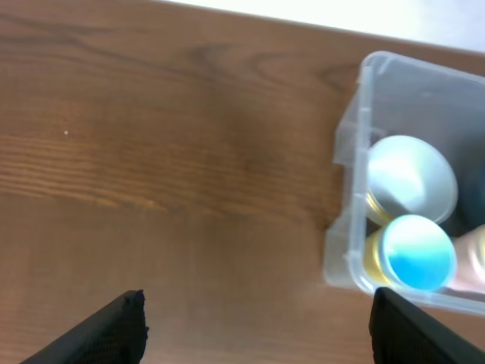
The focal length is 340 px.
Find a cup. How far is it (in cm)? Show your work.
Location: (408, 249)
Opposite edges: (406, 289), (415, 216)
Size in the image = sqrt((415 - 406)**2 + (289 - 216)**2) = 74 px
Physical size ~ 7.6 cm
Distance from the camera = focal length * physical size / size in the image = 340 * 7.6 / 74 = 34.9 cm
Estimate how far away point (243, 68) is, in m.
0.529
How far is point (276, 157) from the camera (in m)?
0.483
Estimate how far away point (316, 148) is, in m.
0.497
